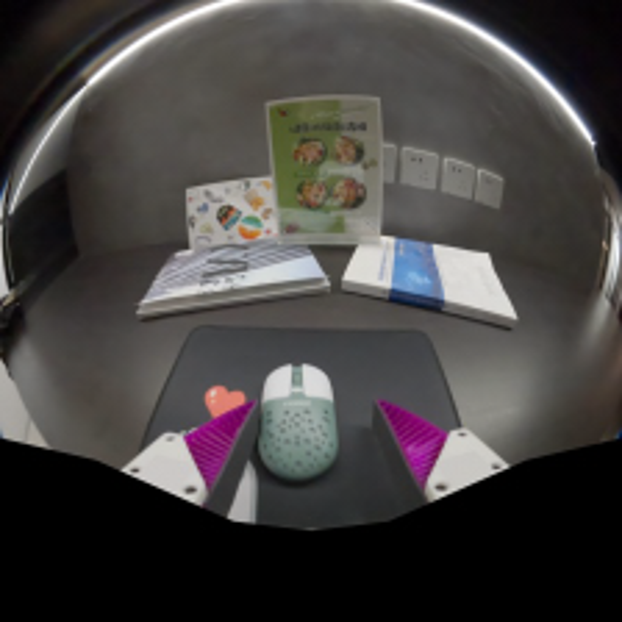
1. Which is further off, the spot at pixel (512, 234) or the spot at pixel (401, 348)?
the spot at pixel (512, 234)
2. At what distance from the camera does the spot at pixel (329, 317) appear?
about 31.6 centimeters
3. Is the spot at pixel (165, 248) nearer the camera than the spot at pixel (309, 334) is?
no
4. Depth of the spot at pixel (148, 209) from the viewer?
about 52.3 centimeters
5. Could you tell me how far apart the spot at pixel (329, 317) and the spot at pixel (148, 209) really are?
about 60.0 centimeters
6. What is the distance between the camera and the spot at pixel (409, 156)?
about 41.6 centimeters
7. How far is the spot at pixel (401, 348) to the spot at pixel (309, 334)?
about 10.9 centimeters
